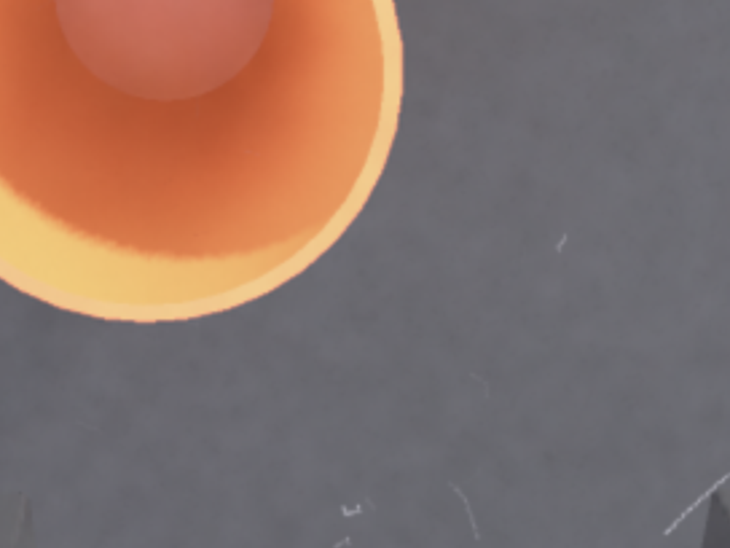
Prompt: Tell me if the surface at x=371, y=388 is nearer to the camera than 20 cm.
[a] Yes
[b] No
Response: [b]

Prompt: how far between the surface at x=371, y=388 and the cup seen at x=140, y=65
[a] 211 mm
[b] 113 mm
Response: [b]

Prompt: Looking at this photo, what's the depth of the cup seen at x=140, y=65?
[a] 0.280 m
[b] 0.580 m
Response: [a]

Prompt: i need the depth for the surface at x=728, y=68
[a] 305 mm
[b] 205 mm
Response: [a]

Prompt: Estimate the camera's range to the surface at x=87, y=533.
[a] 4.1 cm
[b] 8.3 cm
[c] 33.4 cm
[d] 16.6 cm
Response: [c]

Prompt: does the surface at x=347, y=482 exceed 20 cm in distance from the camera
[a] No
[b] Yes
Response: [b]

